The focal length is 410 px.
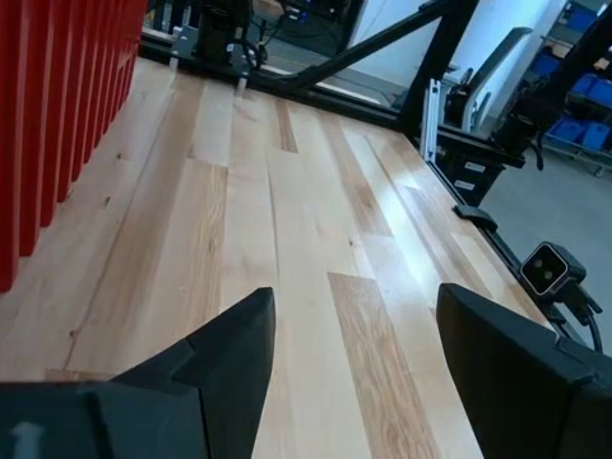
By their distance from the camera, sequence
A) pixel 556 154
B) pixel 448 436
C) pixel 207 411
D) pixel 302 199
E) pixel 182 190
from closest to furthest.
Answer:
1. pixel 207 411
2. pixel 448 436
3. pixel 182 190
4. pixel 302 199
5. pixel 556 154

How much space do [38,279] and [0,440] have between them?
0.257 metres

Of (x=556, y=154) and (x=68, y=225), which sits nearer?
(x=68, y=225)

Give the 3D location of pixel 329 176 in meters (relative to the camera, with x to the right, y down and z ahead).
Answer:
(0.030, -0.066, 0.518)

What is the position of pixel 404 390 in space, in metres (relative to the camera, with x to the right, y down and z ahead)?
(0.068, 0.110, 0.278)

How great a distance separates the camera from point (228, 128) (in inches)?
21.02

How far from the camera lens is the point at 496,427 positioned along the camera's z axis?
7.6 centimetres

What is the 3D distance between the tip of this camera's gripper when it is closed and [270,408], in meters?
0.155

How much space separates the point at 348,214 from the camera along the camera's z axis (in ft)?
1.487

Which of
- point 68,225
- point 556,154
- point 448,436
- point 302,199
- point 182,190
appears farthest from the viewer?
point 556,154

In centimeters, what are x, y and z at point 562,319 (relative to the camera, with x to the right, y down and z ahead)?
(26.0, 9.1, 40.4)

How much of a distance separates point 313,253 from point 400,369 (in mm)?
128

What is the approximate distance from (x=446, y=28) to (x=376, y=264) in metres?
0.503

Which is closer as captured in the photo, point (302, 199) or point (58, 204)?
point (58, 204)

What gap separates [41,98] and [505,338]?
225 mm

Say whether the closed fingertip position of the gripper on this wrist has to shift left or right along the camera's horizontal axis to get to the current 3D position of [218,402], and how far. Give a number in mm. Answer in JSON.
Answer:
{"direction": "left", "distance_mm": 28}

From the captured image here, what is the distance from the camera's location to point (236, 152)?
48.6 centimetres

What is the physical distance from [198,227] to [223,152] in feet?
0.505

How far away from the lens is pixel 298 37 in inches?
144.00

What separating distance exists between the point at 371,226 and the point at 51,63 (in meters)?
0.319

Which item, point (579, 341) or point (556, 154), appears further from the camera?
point (556, 154)

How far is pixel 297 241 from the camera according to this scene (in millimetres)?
379

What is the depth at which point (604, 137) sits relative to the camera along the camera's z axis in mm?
4789

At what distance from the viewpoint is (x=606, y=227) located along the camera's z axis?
3.580 meters

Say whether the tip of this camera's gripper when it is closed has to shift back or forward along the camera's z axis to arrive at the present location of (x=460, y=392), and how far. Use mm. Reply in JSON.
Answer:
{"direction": "back", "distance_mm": 18}

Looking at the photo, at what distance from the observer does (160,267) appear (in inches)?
11.64

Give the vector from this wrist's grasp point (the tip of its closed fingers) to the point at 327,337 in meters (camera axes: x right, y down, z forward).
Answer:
(0.000, 0.057, 0.186)
